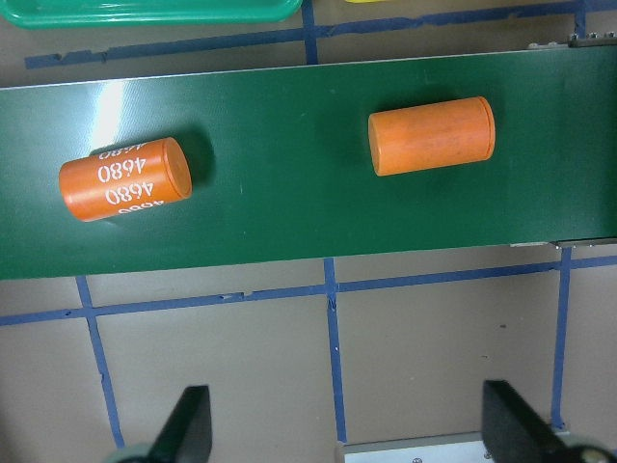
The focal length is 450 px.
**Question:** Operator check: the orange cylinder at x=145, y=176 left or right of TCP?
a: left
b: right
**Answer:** a

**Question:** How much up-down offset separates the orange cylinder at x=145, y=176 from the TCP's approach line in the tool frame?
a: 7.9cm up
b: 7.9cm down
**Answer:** a

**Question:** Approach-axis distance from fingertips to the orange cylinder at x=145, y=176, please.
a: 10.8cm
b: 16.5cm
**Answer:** b

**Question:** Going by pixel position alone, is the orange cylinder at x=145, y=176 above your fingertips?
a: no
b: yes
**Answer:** b

